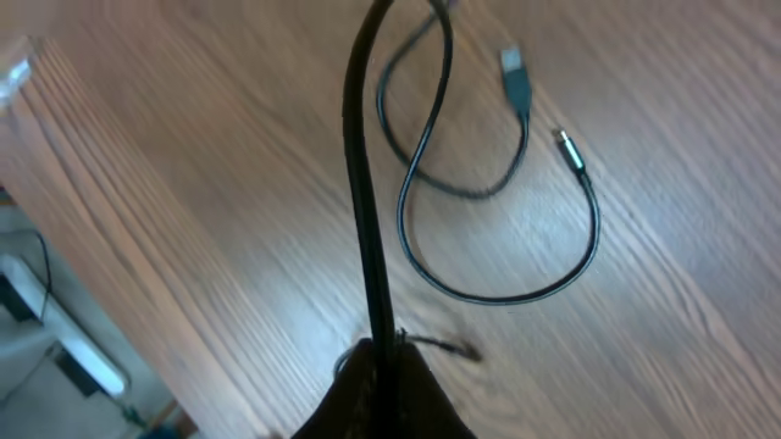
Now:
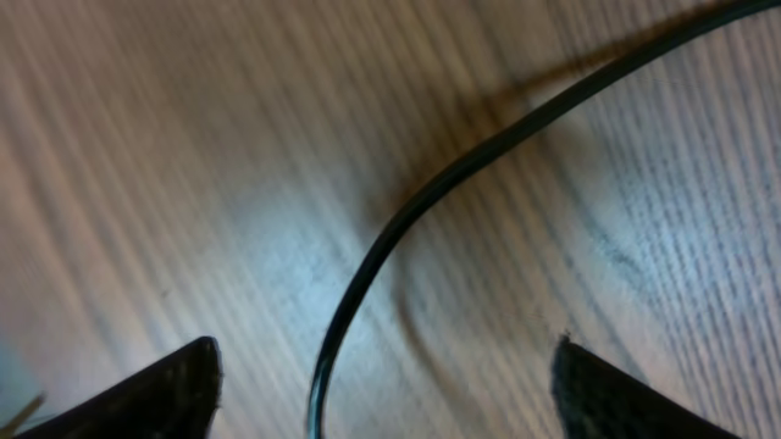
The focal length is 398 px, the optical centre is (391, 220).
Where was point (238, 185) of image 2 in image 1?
[142, 134]
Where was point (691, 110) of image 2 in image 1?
[272, 56]
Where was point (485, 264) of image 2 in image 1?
[233, 133]
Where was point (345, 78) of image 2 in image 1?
[168, 80]
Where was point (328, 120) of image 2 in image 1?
[167, 96]
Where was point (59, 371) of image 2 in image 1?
[81, 259]
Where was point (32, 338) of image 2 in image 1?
[67, 245]
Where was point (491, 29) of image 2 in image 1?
[207, 50]
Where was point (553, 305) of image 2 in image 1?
[261, 141]
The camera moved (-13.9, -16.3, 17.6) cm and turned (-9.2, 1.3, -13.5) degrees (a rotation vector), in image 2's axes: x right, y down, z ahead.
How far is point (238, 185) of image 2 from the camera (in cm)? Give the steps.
In image 1: (142, 134)
Lens distortion: small
Without the rotation = (142, 134) rotated by (9.2, -1.3, 13.5) degrees = (150, 0)
Parallax in y = 0 - 185 = -185 px
Pixels from centre = 0 - 220 = -220 px
Depth = (focal length * move down - pixels from centre * move ahead) / parallax = (398 * (-16.3) - (-220) * 17.6) / (-185) = (-6487.4 - (-3872)) / (-185) = -2615.4 / (-185) = 14.1 cm
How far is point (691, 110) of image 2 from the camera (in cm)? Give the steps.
In image 1: (272, 56)
Lens distortion: small
Without the rotation = (272, 56) rotated by (9.2, -1.3, 13.5) degrees = (305, -53)
Parallax in x = 305 - 691 = -386 px
Pixels from centre = 305 - 391 = -86 px
Depth = (focal length * move right - pixels from centre * move ahead) / parallax = (398 * (-13.9) - (-86) * 17.6) / (-386) = (-5532.2 - (-1513.6)) / (-386) = -4018.6 / (-386) = 10.4 cm
